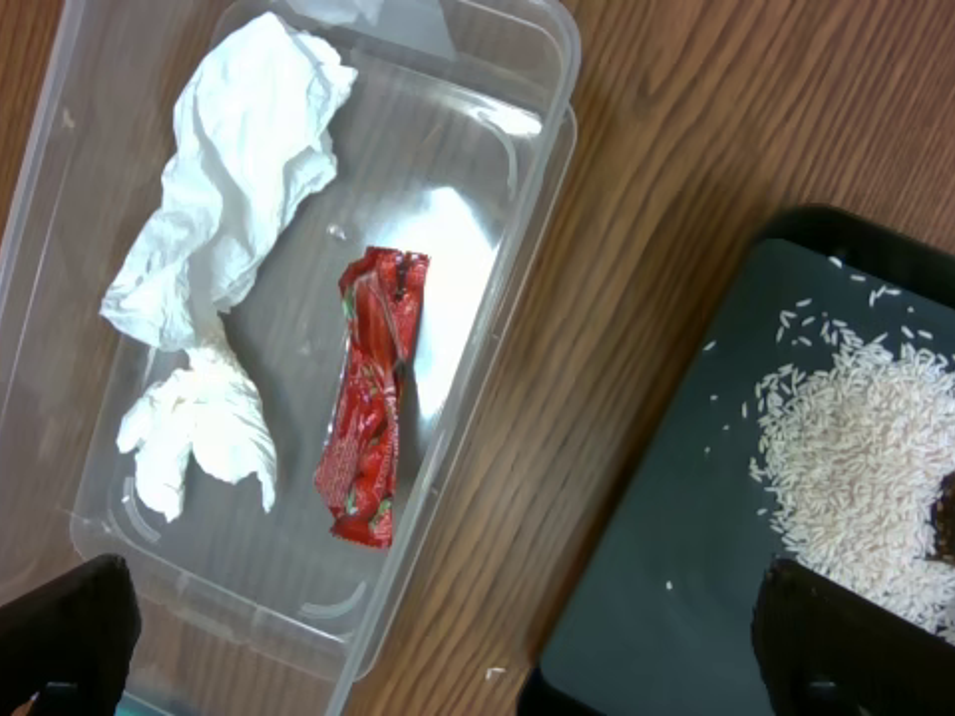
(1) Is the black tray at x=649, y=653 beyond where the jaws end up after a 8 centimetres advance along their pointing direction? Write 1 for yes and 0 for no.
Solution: 1
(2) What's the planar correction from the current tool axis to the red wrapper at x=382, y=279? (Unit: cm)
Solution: left: 2.9; down: 2.4
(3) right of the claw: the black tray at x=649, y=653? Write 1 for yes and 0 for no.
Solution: 1
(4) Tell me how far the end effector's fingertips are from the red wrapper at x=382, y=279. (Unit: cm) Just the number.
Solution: 22.5
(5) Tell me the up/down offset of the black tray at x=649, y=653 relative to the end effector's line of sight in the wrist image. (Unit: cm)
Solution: down: 19.7
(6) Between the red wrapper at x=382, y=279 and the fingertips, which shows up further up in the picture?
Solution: the red wrapper at x=382, y=279
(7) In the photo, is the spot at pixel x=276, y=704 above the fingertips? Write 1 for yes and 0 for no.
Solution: 0
